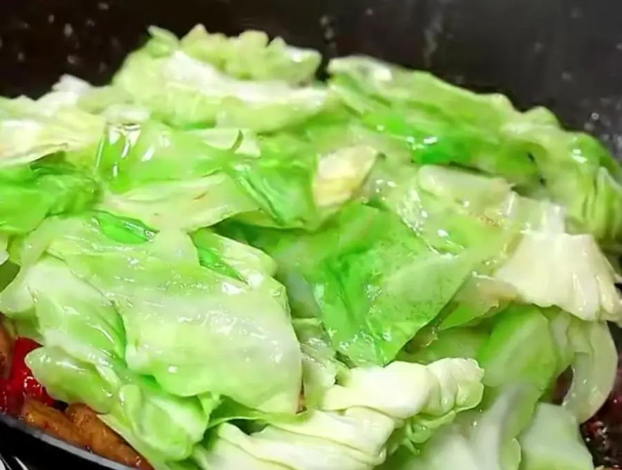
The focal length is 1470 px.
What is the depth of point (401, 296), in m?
0.584
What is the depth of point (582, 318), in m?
0.611
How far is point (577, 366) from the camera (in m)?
0.630
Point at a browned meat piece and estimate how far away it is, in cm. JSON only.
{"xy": [51, 421], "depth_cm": 56.0}
